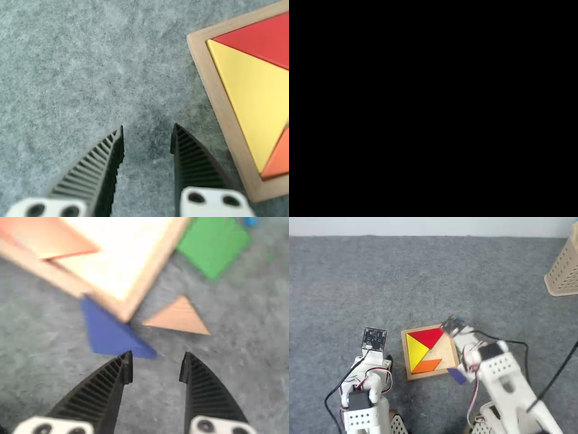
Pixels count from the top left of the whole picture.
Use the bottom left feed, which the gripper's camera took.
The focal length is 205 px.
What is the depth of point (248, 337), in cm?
15.9
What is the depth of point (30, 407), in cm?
17.4
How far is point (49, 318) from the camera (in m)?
0.150
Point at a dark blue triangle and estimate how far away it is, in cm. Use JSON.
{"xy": [108, 337], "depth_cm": 14.2}
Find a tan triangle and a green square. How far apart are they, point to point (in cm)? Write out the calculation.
Tan triangle: pixel (178, 318), depth ≈ 14.3 cm
Green square: pixel (212, 242), depth ≈ 12.9 cm
Difference across the image ≈ 5.1 cm
Depth difference = 14.3 - 12.9 = 1.4 cm
Total distance = √(difference across the image² + depth difference²) = √(5.1² + 1.4²) = 5.3 cm
